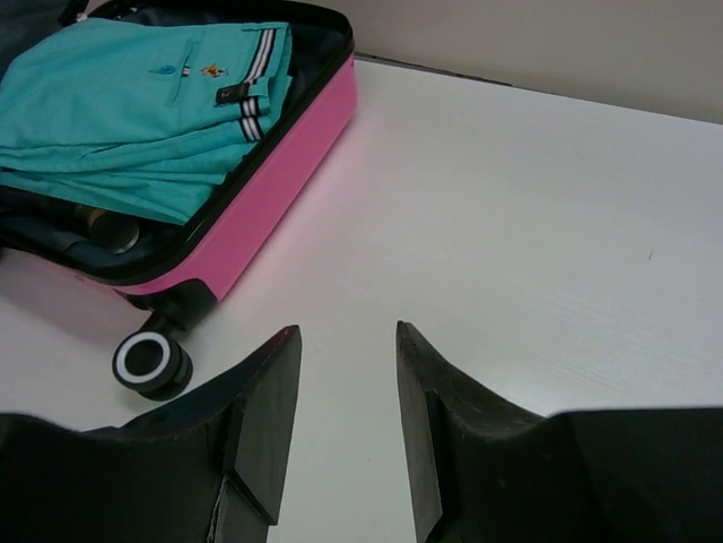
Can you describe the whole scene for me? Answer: A pink suitcase with black trim lies open at the upper left of a plain white surface, with folded teal fabric with striped trim inside it and a black and white wheel at its corner. Two dark gripper fingers reach in from the bottom, and the white surface between and to the right of them is mostly empty. A plain, pale wall-like background runs along the top.
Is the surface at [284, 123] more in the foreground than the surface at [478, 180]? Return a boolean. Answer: True
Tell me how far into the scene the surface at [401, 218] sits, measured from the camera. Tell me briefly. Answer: It's about 48.4 cm away.
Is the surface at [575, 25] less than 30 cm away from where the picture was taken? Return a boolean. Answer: False
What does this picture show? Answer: An open pink suitcase with folded teal clothing inside sits on a white surface, with two dark gripper fingers in the foreground.
